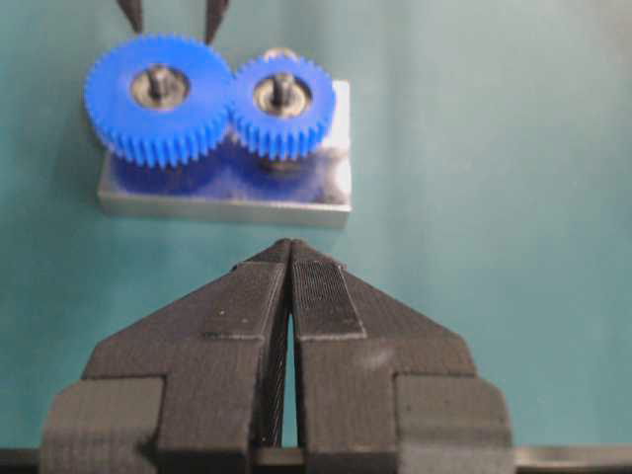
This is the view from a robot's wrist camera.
- is the point at [379, 39] closer than 1 m to the camera
- Yes
- what is distance of the point at [163, 299] to the camera
- 0.321 m
- The point at [462, 108] closer than the point at [111, 264]?
- No
- the depth at the point at [369, 233]?
- 0.347 m
- Straight-line distance, the point at [426, 241] to the point at [462, 108]?
- 0.101 m
- What is the depth value of the point at [426, 241]?
- 0.347 m
- Now find how far the point at [163, 299] is from the point at [111, 264].
- 0.035 m
- Give me the direct distance from the point at [369, 233] to the point at [379, 39].
- 0.149 m
